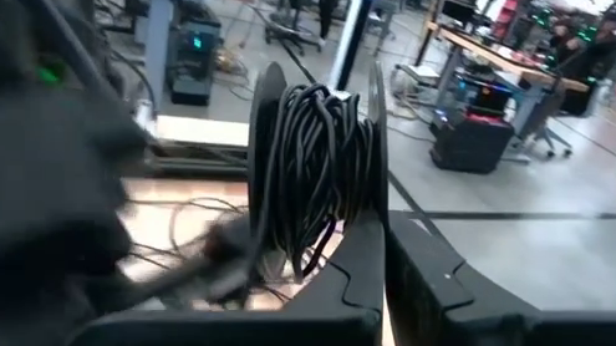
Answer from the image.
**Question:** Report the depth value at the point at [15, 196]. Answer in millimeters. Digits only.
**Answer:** 93

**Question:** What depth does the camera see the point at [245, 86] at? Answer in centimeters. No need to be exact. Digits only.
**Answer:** 308

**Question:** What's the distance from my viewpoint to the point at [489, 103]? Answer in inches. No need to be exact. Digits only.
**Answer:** 114

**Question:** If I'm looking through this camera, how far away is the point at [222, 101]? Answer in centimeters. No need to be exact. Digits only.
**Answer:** 277

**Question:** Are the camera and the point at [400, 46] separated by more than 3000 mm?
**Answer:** Yes.

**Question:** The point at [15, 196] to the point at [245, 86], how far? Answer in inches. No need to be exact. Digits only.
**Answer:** 121

